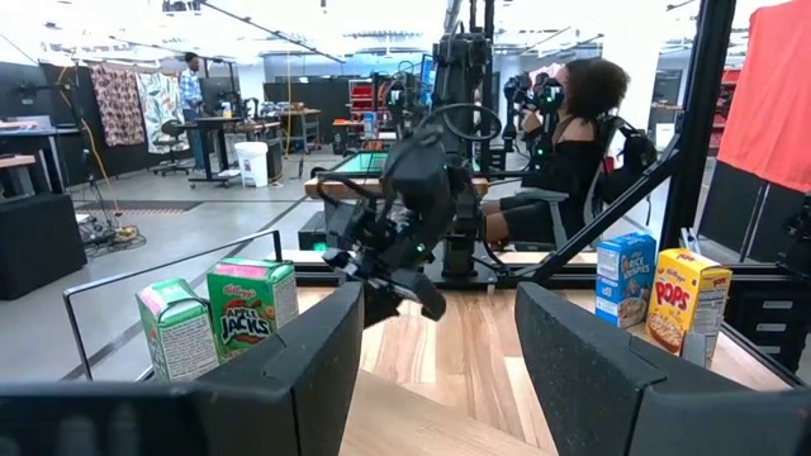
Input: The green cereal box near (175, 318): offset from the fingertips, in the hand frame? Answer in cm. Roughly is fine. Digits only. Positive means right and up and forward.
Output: -19, -11, +17
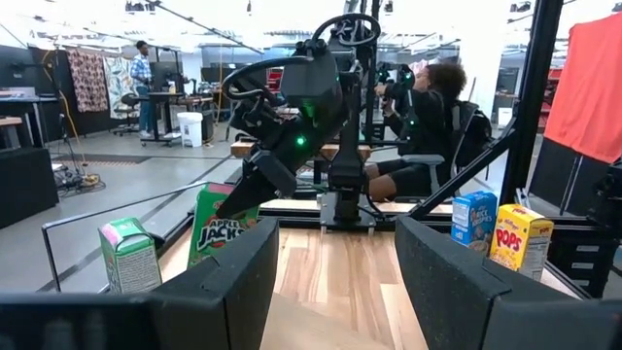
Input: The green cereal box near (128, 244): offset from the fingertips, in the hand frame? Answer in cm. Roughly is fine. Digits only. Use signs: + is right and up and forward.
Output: -19, -11, +17
